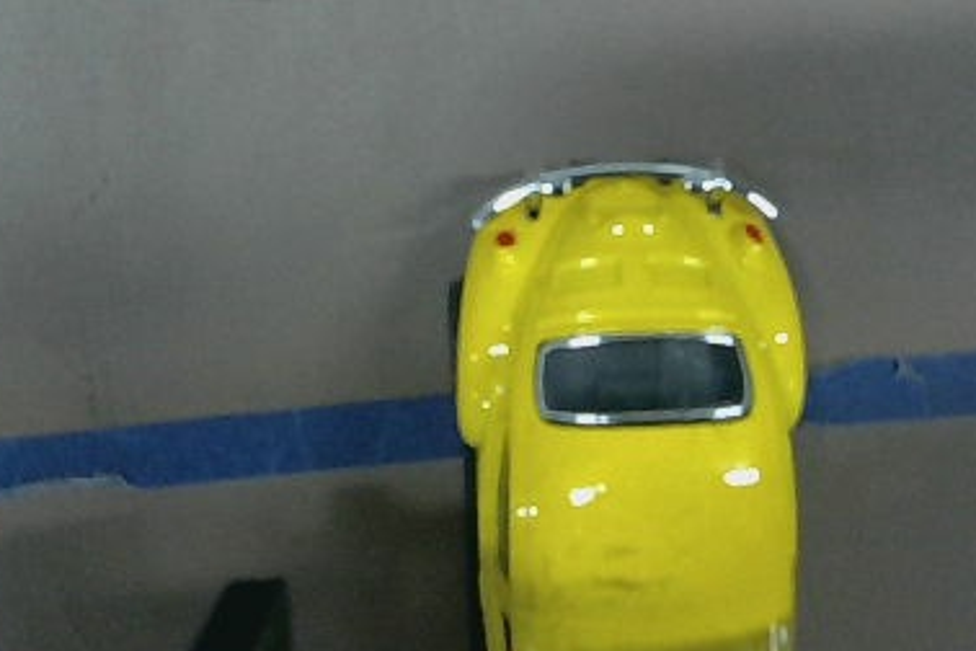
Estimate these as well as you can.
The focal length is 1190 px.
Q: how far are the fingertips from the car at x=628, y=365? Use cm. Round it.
4 centimeters.
